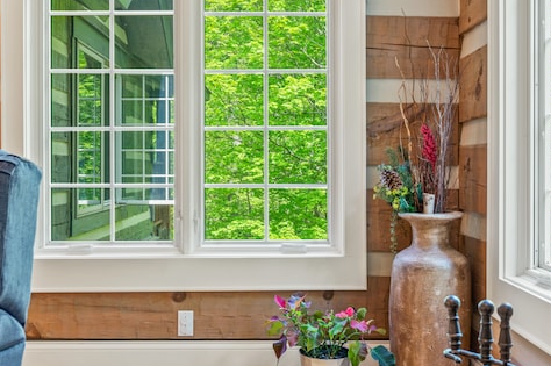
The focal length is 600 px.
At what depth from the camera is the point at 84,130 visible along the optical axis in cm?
304

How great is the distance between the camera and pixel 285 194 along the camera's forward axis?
302cm

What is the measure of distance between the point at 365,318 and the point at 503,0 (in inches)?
62.8

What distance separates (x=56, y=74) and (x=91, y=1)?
1.35 feet

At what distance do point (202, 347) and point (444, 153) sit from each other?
4.93ft

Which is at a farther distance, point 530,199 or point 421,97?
point 421,97

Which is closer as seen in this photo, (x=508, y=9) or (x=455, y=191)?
(x=508, y=9)

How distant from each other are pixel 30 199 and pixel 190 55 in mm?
1226

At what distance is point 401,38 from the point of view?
9.61 feet

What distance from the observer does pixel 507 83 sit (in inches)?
90.7

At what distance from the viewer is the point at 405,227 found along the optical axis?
116 inches

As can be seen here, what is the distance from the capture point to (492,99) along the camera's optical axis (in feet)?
7.76

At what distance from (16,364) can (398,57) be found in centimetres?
212

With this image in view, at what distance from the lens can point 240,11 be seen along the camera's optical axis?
300 cm

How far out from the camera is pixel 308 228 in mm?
3026

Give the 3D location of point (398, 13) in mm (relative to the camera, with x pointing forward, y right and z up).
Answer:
(2926, 609, 842)

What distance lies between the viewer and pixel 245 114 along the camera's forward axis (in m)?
3.02

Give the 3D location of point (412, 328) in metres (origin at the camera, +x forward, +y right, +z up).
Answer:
(2.57, 0.59, -0.63)

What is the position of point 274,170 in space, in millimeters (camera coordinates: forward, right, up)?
(3025, -2, 65)

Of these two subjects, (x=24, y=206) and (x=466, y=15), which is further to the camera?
(x=466, y=15)

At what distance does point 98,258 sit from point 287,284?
0.94 meters
